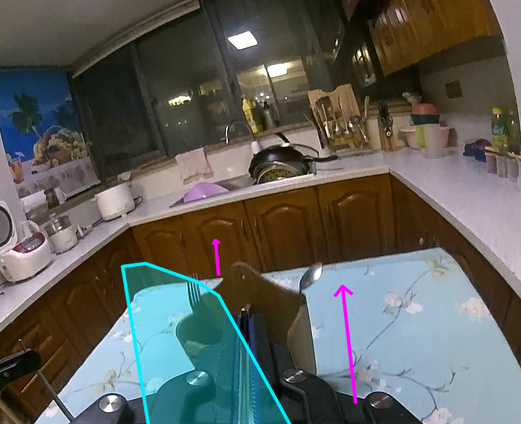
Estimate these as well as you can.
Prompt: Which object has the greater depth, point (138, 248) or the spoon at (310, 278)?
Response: point (138, 248)

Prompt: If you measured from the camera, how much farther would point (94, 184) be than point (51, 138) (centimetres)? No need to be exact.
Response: 41 centimetres

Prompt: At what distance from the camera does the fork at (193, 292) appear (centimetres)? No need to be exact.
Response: 34 centimetres

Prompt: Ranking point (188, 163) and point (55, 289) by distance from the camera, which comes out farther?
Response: point (188, 163)

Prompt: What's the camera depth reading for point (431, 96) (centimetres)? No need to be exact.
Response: 147 centimetres

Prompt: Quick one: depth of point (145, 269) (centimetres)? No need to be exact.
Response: 158 centimetres

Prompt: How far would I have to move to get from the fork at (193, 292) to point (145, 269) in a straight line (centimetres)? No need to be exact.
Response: 140 centimetres

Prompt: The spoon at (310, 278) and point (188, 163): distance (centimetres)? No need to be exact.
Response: 172 centimetres

